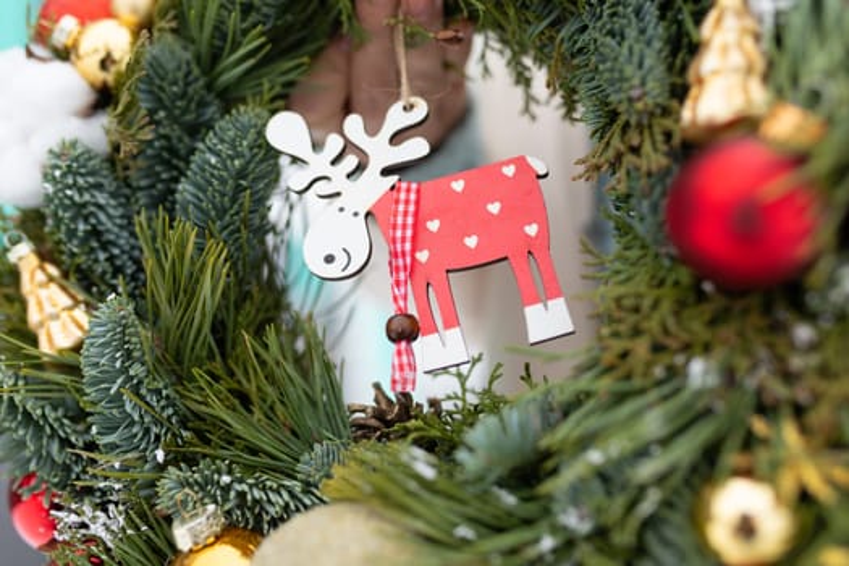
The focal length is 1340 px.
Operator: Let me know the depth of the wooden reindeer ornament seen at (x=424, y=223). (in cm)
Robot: 43
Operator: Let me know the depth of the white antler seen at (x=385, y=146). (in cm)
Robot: 44
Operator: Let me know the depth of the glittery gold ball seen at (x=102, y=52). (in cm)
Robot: 46
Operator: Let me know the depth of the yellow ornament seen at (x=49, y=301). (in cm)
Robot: 45
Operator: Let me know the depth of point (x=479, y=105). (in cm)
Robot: 55
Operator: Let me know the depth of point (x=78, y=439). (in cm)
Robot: 43
